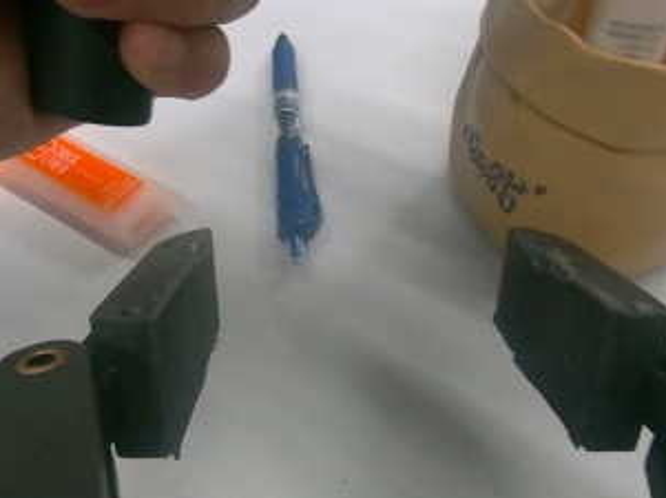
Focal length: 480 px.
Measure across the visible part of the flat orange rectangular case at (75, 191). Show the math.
Physical span ≈ 3.2 cm
Opposite edges: (58, 220), (98, 154)
Apparent span = √((98 − 58)² + (220 − 154)²) = 77 px
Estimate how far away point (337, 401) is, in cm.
13.6
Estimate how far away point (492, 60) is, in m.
0.120
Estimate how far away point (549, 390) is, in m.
0.085
